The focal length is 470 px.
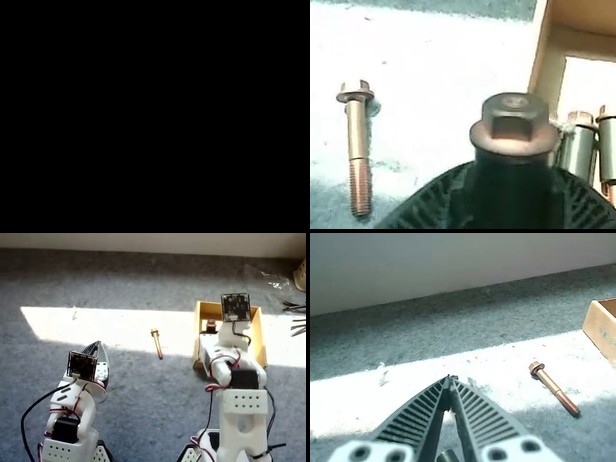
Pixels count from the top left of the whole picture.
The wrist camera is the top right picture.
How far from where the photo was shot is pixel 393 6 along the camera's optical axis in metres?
0.310

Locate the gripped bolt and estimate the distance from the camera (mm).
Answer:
(513, 120), 108 mm

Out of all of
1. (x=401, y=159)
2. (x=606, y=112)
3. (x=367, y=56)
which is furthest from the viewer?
(x=367, y=56)

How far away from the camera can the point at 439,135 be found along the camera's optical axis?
0.275 meters

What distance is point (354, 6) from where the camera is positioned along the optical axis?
0.312 m

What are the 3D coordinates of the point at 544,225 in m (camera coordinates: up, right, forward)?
(-0.028, 0.020, 0.118)

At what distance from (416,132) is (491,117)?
171mm

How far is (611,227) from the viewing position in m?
0.098

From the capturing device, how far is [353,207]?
25.9 centimetres

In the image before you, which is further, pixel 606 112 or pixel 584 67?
pixel 584 67

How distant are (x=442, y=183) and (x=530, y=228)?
0.079 feet

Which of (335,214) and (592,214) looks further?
(335,214)

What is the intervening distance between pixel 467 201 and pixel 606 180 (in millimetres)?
143

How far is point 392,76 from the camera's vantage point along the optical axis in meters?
0.291

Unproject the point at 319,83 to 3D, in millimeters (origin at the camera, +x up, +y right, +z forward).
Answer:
(18, -83, 293)

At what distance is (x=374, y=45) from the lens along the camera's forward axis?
30.0 centimetres

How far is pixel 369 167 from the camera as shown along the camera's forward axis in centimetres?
26.9

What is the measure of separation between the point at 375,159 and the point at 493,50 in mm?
94
